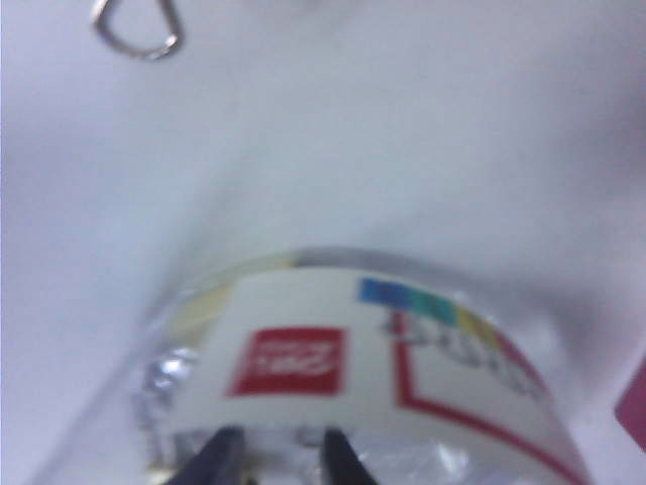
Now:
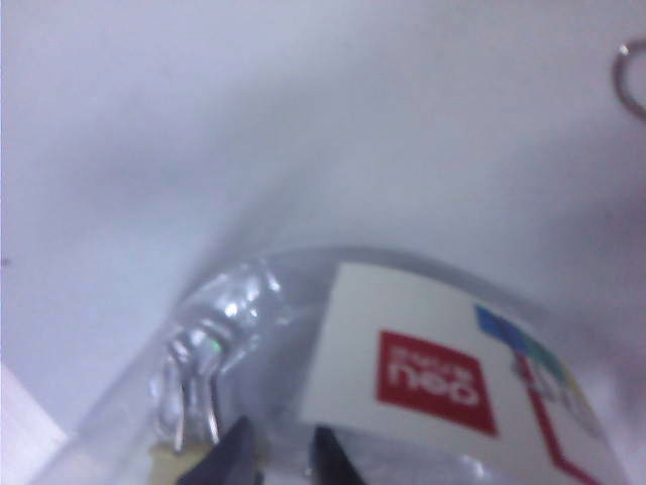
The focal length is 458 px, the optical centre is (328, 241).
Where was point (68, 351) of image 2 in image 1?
out of view
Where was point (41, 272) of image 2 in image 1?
out of view
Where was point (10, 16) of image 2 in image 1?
out of view
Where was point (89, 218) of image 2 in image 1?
out of view
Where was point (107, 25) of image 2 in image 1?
out of view
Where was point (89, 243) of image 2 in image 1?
out of view
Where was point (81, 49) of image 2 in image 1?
out of view
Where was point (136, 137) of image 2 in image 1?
out of view
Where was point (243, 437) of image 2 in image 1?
on the gripper
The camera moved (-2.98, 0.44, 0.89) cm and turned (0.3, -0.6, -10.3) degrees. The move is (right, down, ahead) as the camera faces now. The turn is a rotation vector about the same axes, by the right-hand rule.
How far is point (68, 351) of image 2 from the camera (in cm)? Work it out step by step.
In image 1: out of view, so can't triangulate
Estimated depth: about 10.9 cm
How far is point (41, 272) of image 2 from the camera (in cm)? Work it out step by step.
In image 1: out of view, so can't triangulate
Estimated depth: about 10.1 cm
